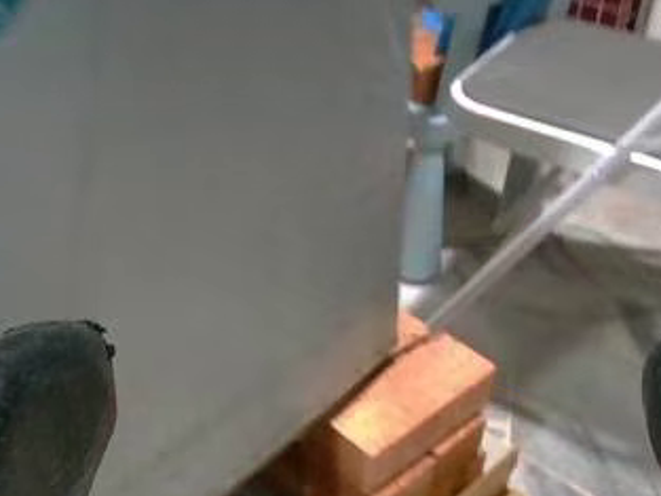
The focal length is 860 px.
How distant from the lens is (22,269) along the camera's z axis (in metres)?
0.52

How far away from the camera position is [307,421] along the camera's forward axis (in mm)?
850

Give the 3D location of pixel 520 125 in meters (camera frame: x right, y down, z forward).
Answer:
(0.217, -0.140, 1.002)

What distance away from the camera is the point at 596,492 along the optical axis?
1.05m

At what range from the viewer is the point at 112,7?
0.50 m

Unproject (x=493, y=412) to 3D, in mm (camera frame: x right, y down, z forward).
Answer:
(221, 225, 1162)

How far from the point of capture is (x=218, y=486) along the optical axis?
0.77 m

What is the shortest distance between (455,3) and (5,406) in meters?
1.17

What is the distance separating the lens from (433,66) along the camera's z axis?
1.27 metres

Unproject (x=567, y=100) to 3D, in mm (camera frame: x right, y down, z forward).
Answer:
(283, -176, 1047)

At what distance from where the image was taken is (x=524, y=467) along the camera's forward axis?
1.08m

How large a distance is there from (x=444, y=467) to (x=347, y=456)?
0.14 meters

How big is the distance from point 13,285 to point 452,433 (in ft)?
1.87

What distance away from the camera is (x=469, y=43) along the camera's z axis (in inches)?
48.91

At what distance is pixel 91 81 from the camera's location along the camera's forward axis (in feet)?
1.67

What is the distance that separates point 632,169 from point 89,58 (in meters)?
0.66

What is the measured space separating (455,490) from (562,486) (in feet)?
0.50
